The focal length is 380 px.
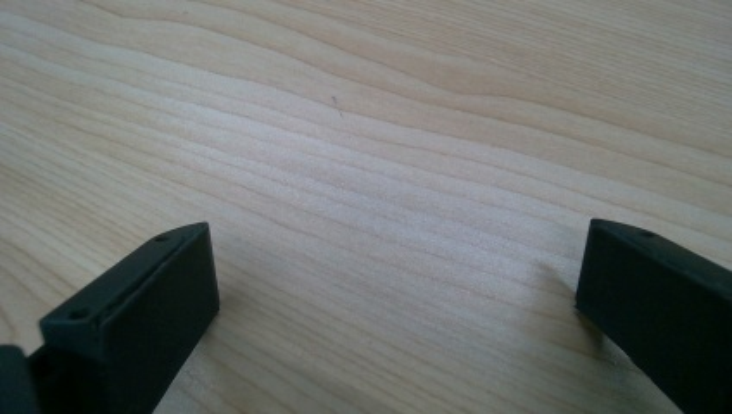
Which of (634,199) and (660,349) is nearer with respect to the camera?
(660,349)

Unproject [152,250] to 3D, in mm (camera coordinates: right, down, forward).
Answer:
(-44, 9, 77)

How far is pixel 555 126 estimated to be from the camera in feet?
0.468

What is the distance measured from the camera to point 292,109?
5.88 inches

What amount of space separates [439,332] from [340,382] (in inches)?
1.34

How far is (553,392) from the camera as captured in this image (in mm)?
111

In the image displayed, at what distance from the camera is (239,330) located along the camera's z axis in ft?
0.397

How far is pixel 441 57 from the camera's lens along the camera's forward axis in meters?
0.157

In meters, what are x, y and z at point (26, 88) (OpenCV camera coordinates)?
(-0.144, -0.050, 0.159)

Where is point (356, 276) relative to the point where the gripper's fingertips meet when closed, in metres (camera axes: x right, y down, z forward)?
(-0.012, 0.017, 0.012)

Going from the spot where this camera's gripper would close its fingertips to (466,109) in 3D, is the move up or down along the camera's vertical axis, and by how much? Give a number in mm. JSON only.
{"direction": "up", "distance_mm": 45}

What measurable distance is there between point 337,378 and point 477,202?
0.074 metres

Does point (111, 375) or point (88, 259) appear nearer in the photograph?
point (111, 375)

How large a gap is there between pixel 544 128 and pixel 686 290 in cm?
8.9

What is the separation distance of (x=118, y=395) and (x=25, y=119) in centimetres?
15.0

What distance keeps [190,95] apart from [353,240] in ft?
0.302

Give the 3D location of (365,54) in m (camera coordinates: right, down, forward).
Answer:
(0.000, -0.065, 0.159)

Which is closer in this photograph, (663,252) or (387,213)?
(663,252)

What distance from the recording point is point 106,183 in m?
0.141

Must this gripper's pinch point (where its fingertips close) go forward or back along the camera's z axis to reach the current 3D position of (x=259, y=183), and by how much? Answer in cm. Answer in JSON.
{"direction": "forward", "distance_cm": 2.6}

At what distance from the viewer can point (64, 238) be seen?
0.134m

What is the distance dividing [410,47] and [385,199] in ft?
0.234

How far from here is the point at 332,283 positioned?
0.124 meters

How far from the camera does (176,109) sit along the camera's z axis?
0.498ft

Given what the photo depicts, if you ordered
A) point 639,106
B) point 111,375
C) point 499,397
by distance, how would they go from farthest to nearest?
point 639,106, point 499,397, point 111,375

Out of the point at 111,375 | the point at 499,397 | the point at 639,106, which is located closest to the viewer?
the point at 111,375

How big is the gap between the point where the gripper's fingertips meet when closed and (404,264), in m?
0.019
